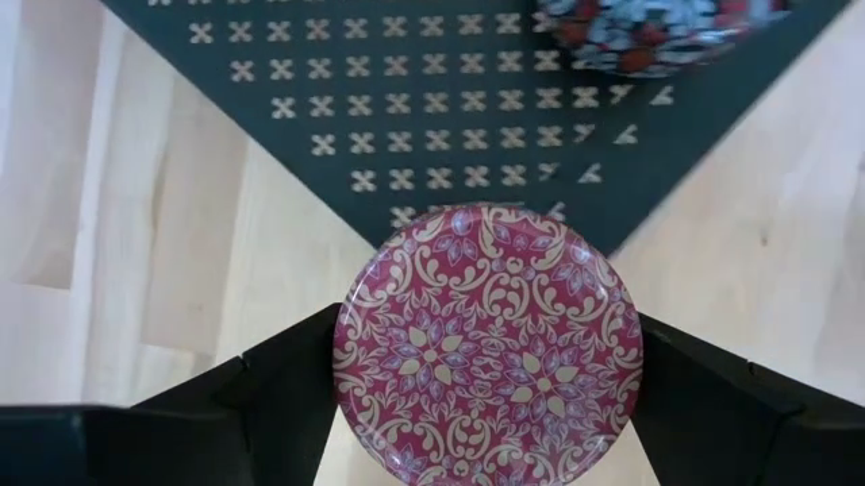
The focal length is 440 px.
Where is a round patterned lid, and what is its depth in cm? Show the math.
Location: (488, 342)
Edges: (334, 345), (641, 345)
Apparent size = 641 - 334 = 307 px
Actual size ≈ 5.8 cm
Depth = focal length * actual size / apparent size = 440 * 5.8 / 307 = 8.3 cm
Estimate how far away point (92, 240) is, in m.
0.265
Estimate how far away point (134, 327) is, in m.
0.270
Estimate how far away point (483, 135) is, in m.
0.132
